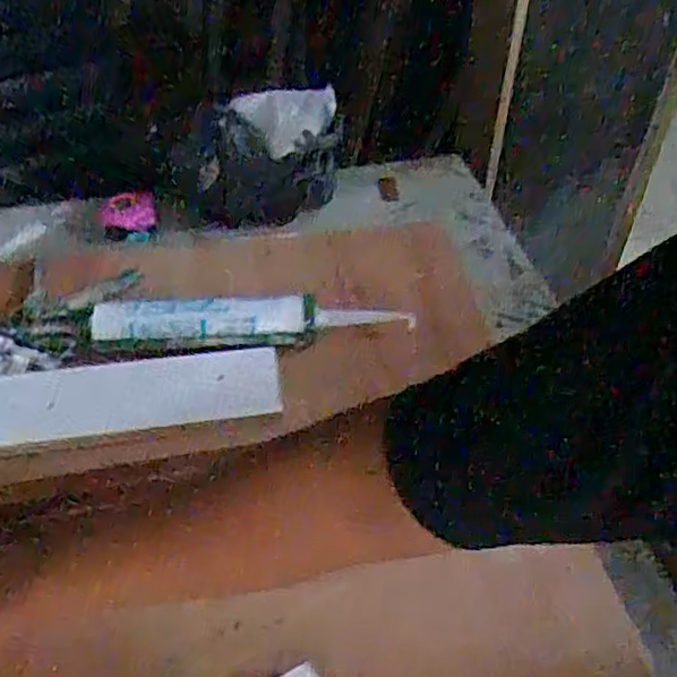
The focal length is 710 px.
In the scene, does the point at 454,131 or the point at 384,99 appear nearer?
the point at 384,99

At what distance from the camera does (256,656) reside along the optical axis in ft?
1.721

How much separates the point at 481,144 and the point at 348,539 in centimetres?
61.8

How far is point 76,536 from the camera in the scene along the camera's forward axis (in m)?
0.535

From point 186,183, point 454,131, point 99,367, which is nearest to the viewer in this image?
point 99,367

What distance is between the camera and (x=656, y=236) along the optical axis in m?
0.692

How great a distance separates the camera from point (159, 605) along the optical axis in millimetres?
523

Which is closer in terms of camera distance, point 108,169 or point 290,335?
point 290,335

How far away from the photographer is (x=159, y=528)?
54.2cm

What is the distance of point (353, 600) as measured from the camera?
1.782 ft

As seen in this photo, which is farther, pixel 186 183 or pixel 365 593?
pixel 186 183

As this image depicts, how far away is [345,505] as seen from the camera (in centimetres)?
54.8

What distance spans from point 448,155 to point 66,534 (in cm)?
70.6

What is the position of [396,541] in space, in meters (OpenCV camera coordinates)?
(0.045, 0.157, 0.546)

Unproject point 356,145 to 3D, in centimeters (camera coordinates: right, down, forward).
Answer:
(2.2, -24.3, 89.3)

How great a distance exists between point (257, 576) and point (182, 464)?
4.08 inches

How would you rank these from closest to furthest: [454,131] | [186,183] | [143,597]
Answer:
[143,597]
[186,183]
[454,131]

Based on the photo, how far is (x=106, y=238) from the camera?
0.852 metres

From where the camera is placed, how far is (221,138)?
0.798 metres

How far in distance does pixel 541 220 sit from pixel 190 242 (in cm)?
43.4

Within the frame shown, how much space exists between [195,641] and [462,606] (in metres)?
0.201

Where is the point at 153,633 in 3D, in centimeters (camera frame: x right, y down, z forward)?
(-13.5, 21.5, 51.7)
